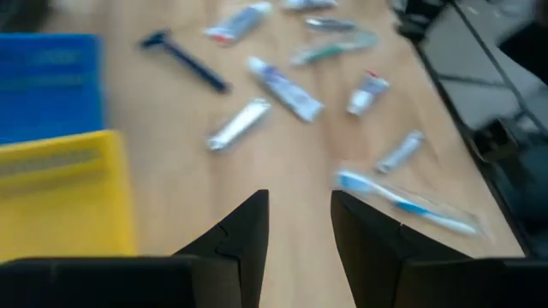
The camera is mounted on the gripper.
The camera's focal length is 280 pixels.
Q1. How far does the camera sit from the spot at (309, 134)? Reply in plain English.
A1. The camera sees the spot at (309, 134) at a depth of 31.7 centimetres.

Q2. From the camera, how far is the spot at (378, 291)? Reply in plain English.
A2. From the lens, the spot at (378, 291) is about 6.8 centimetres away.

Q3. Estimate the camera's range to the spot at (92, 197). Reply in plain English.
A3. The spot at (92, 197) sits 22.7 centimetres from the camera.

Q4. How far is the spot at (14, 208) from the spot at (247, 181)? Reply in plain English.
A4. The spot at (14, 208) and the spot at (247, 181) sit about 18.2 centimetres from each other.

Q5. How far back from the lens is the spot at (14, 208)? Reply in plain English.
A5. Looking through the camera, the spot at (14, 208) is about 20.9 centimetres away.

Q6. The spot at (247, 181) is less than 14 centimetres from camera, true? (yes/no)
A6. no

